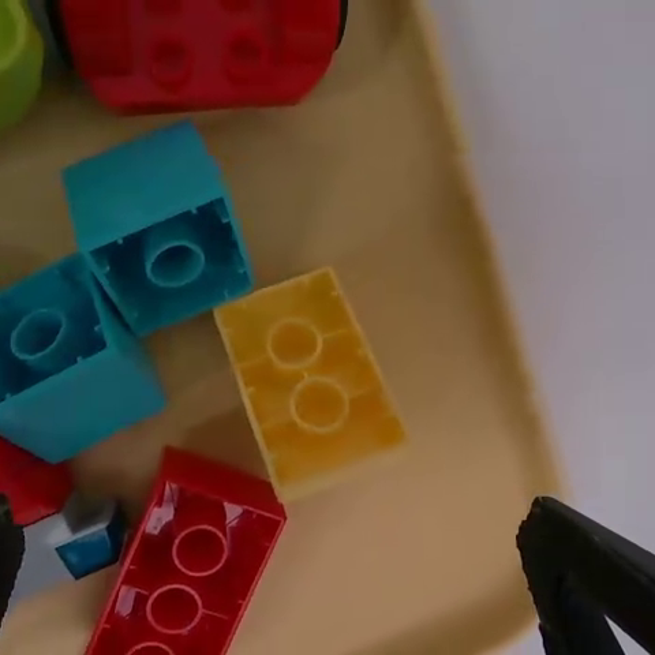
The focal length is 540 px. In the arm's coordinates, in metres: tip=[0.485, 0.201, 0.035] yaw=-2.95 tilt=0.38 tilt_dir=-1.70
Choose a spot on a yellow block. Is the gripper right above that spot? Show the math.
Yellow block: at (311, 389)
Where the gripper would land: (243, 440)
Error right in the picture ≈ 0.015 m
Error up in the picture ≈ 0.019 m
Picture right, in the arm's axes = (cos(yaw), sin(yaw)) = (cos(-2.95), sin(-2.95)) = (-0.982, -0.190)
Picture up, in the arm's axes = (-sin(yaw), cos(yaw)) = (0.190, -0.982)
Move = error right × picture right + error up × picture up = 0.015 × (-0.982, -0.190) + 0.019 × (0.190, -0.982) = (-0.011, -0.022) m
Target = tip + move = (0.485, 0.201) + (-0.011, -0.022) = (0.474, 0.179) m
Length of the move = √((-0.011)² + (-0.022)²) = 0.025 m
Lined up (within 0.02 m)? 0.025 ≥ 0.02, so no
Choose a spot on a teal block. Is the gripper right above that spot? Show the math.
Teal block: at (146, 191)
Where the gripper would land: (243, 440)
Error right in the picture ≈ -0.022 m
Error up in the picture ≈ 0.062 m
Picture right, in the arm's axes = (cos(yaw), sin(yaw)) = (cos(-2.95), sin(-2.95)) = (-0.982, -0.190)
Picture up, in the arm's axes = (-sin(yaw), cos(yaw)) = (0.190, -0.982)
Move = error right × picture right + error up × picture up = -0.022 × (-0.982, -0.190) + 0.062 × (0.190, -0.982) = (0.033, -0.057) m
Target = tip + move = (0.485, 0.201) + (0.033, -0.057) = (0.518, 0.144) m
Length of the move = √(0.033² + (-0.057)²) = 0.066 m
Lined up (within 0.02 m)? 0.066 ≥ 0.02, so no
